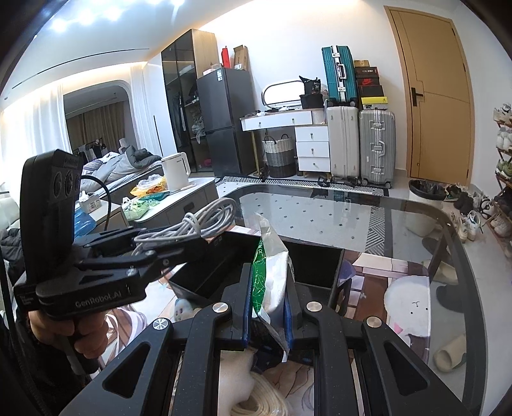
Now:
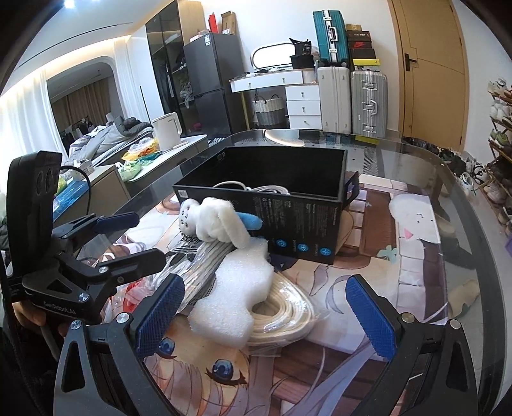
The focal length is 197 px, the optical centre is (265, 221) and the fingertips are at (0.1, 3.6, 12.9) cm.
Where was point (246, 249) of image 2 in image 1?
[233, 361]
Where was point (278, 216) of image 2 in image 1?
[264, 329]
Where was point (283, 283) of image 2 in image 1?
[264, 387]
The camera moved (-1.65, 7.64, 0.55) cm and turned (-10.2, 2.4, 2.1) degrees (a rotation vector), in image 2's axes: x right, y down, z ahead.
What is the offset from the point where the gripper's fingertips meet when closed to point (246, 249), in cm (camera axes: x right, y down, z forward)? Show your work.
Same point in image 1: (233, 361)
Lens distortion: too large to triangulate
Estimated depth: about 15.2 cm
Right of the camera = (x - centre x) * depth / focal length = (246 - 265) * 15.2 / 197 = -1.5 cm
Down from the camera = (y - centre y) * depth / focal length = (249 - 221) * 15.2 / 197 = 2.2 cm
Offset = (right, down, depth) - fingertips = (-1.5, 2.2, 15.2) - (0.1, 3.6, 12.9) = (-1.6, -1.4, 2.3) cm
Is that point where the fingertips would close? no
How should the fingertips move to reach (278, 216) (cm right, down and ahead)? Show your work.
Same point in image 1: (264, 329)
Lens distortion: too large to triangulate
Estimated depth: about 16.7 cm
Right of the camera = (x - centre x) * depth / focal length = (278 - 265) * 16.7 / 197 = 1.1 cm
Down from the camera = (y - centre y) * depth / focal length = (216 - 221) * 16.7 / 197 = -0.4 cm
Offset = (right, down, depth) - fingertips = (1.1, -0.4, 16.7) - (0.1, 3.6, 12.9) = (1.0, -4.0, 3.8) cm
Is that point where the fingertips would close? no
